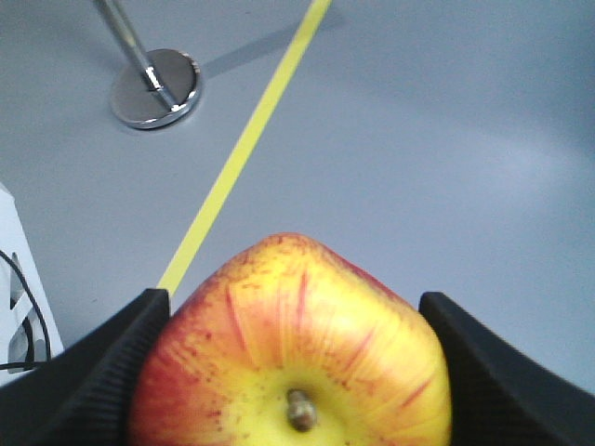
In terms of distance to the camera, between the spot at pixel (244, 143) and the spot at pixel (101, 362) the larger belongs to the spot at pixel (244, 143).
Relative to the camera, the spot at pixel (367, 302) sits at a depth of 10 cm.
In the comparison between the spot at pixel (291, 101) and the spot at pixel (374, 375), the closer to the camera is the spot at pixel (374, 375).
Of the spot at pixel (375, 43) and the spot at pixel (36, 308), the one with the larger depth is the spot at pixel (375, 43).
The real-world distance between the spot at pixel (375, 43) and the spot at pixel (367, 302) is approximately 146 cm.
